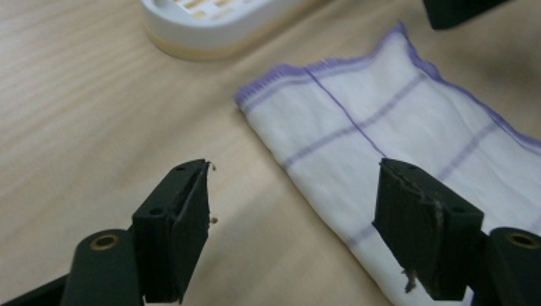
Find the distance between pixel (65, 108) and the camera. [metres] About 0.149 m from the camera.
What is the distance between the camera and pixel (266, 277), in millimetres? It's about 125 mm away.
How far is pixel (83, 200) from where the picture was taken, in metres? About 0.129 m.
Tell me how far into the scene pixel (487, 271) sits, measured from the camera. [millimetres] The depth is 63 mm.
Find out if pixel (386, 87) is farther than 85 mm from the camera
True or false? true
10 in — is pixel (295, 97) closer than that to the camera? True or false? true
